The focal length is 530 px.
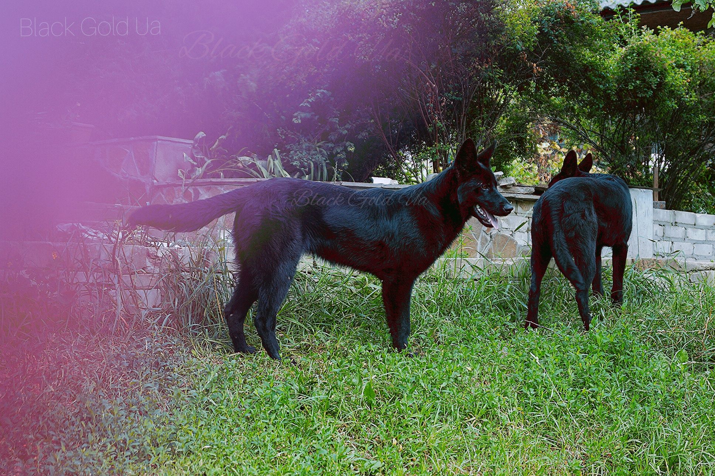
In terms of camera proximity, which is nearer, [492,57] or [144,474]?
[144,474]

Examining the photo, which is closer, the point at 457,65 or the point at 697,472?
the point at 697,472

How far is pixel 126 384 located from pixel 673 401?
2.87 metres

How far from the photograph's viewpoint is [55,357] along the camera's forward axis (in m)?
2.88

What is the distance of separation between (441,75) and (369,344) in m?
5.25

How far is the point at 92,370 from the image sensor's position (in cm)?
275

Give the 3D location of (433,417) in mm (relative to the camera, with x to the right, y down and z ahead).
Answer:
(363, 863, 2562)

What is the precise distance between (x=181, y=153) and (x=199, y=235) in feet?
9.25

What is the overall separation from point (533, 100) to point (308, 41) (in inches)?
149

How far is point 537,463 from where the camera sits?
2344 millimetres

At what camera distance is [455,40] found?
7074 millimetres

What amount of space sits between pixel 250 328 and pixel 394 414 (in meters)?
1.51

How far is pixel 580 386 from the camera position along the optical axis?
2975 millimetres

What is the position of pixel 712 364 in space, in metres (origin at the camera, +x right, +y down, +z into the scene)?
(2.30, 0.81, 3.45)

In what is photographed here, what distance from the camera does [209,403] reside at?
2.61 meters

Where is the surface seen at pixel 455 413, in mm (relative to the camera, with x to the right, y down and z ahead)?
(475, 851, 2592)

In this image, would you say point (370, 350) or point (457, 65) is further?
point (457, 65)

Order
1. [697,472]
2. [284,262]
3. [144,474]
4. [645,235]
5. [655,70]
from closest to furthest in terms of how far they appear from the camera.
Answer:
[144,474] → [697,472] → [284,262] → [645,235] → [655,70]

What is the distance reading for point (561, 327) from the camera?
3.93 metres

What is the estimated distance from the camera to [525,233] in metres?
5.94

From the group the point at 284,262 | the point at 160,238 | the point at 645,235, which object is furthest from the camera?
the point at 645,235

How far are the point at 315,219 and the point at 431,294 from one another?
1388mm

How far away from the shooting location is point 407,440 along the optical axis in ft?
7.85
